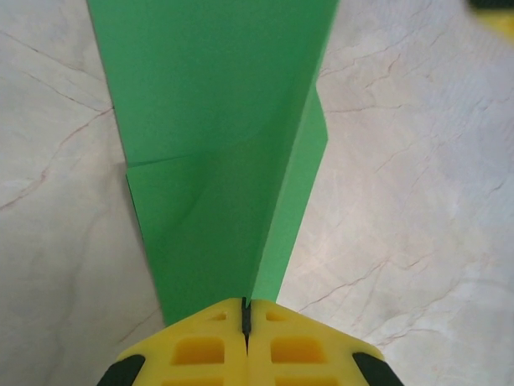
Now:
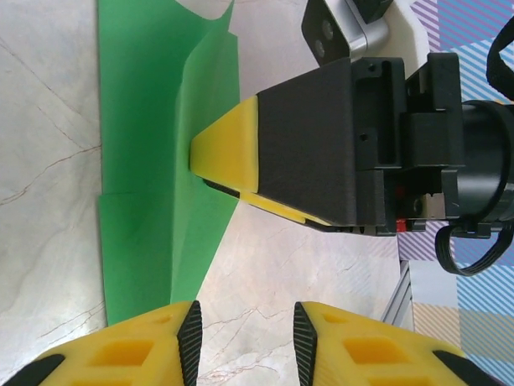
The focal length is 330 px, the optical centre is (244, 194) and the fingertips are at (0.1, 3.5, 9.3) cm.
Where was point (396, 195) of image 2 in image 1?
out of view
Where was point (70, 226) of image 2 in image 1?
[112, 207]
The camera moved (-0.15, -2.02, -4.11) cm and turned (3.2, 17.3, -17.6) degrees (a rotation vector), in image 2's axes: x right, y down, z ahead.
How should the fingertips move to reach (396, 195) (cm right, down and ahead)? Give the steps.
In image 1: out of view, so can't triangulate
Depth ~ 13.2 cm
Right of the camera = (x - centre x) * depth / focal length = (396 - 244) * 13.2 / 330 = 6.1 cm
Down from the camera = (y - centre y) * depth / focal length = (195 - 194) * 13.2 / 330 = 0.0 cm
From the fingertips = (right, down, depth) - fingertips = (6.1, 0.0, 13.2) - (0.1, 3.5, 9.3) = (6.0, -3.5, 3.9) cm
Between the fingers? no
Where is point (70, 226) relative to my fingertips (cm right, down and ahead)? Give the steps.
In image 1: (112, 207)
Lens distortion: small
With the camera's turn undone = (112, 207) rotated by (-3.2, -17.3, 17.6) degrees = (-23, 164)
Disparity in x = -23 - 70 = -93 px
Pixels from centre = -23 - 244 = -267 px
Depth = (focal length * move right - pixels from centre * move ahead) / disparity = (330 * (-0.15) - (-267) * (-4.11)) / (-93) = (-49.5 - 1097.37) / (-93) = -1146.87 / (-93) = 12.3 cm
Right of the camera = (x - centre x) * depth / focal length = (70 - 244) * 12.3 / 330 = -6.5 cm
Down from the camera = (y - centre y) * depth / focal length = (226 - 194) * 12.3 / 330 = 1.2 cm
From the fingertips = (right, down, depth) - fingertips = (-6.5, 1.2, 12.3) - (0.1, 3.5, 9.3) = (-6.6, -2.3, 3.0) cm
Between the fingers? no
